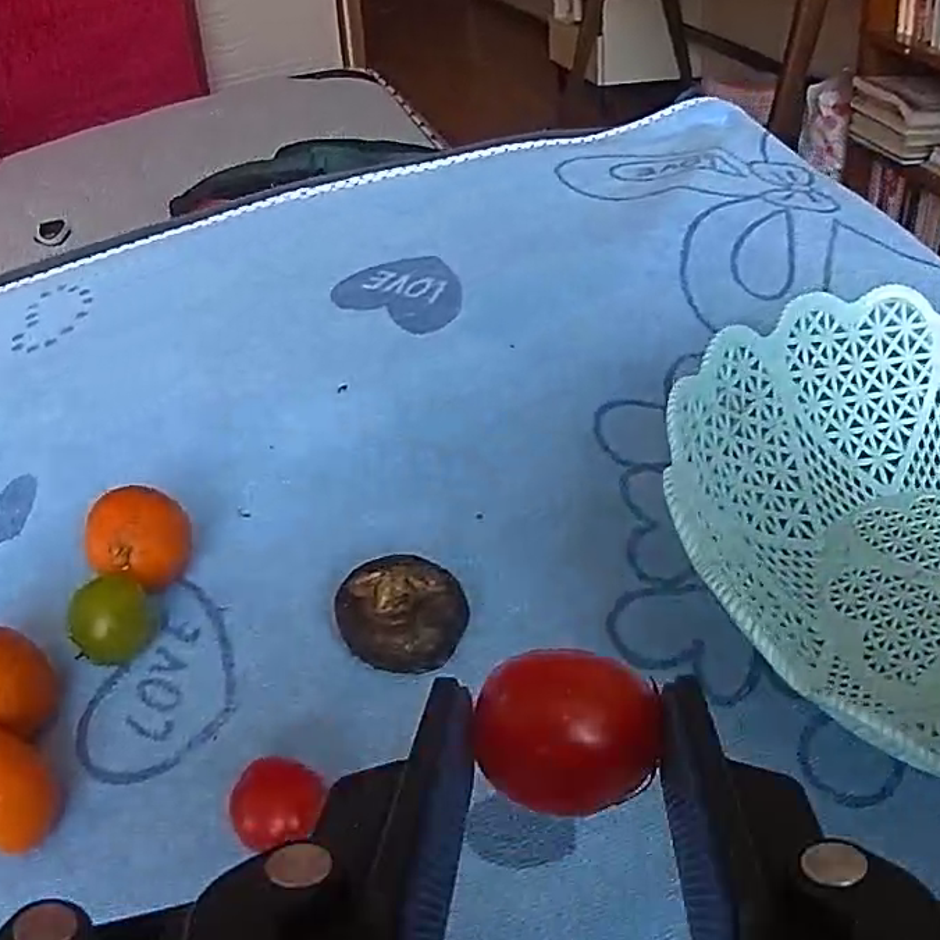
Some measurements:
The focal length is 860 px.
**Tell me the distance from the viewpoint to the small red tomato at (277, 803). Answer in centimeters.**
20.5 cm.

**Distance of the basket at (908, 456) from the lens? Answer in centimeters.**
31.0 cm.

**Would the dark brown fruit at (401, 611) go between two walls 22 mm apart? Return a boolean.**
False

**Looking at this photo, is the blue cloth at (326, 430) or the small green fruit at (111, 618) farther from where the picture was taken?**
The blue cloth.

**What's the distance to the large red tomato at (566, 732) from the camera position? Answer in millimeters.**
117 mm.

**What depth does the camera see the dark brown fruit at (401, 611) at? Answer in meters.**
0.252 m.

